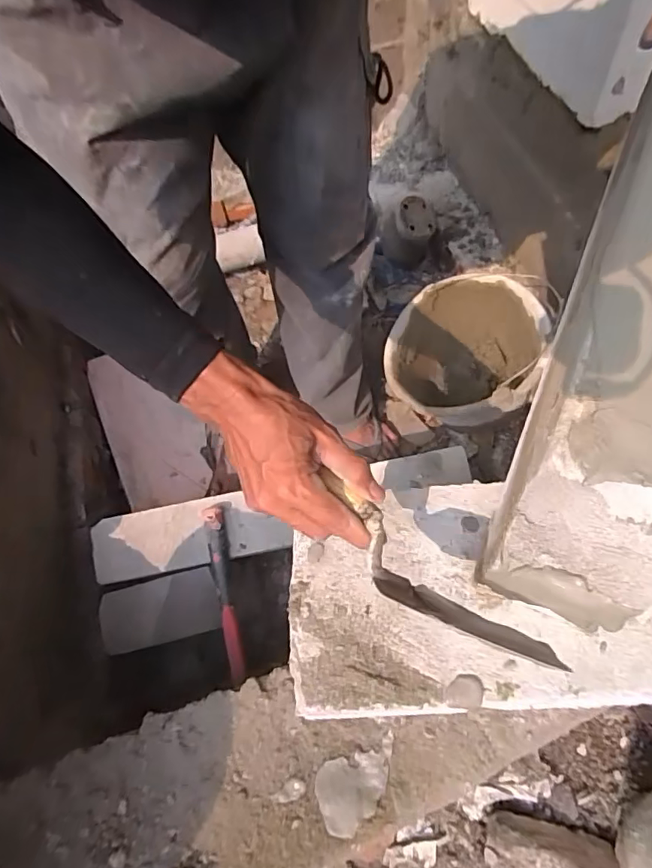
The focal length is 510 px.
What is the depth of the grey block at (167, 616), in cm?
82.2
